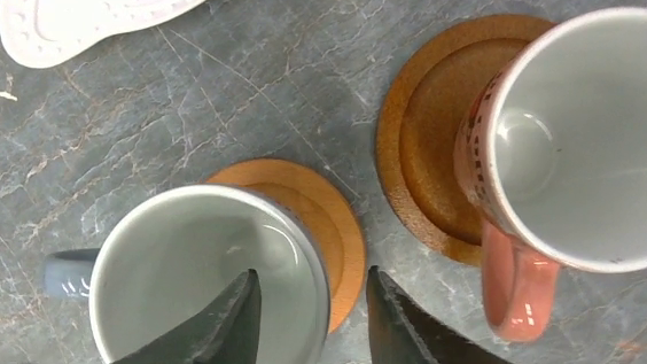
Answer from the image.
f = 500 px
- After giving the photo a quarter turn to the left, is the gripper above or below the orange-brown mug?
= below
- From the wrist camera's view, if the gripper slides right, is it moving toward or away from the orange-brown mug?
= toward
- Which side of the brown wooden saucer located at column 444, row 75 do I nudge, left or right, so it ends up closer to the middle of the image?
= right
